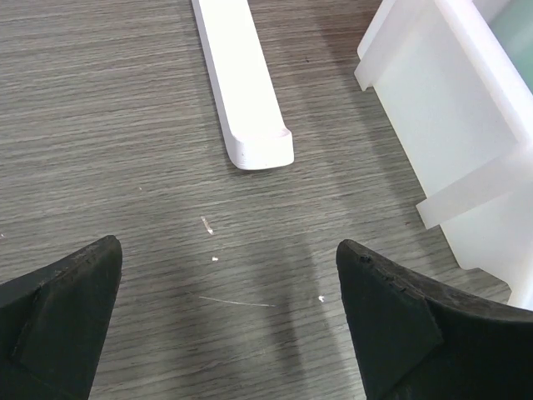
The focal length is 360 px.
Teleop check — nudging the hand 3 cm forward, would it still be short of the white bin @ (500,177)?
No
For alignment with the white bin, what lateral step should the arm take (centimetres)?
Right by 10.6 cm
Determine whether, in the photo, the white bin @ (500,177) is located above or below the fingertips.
Above
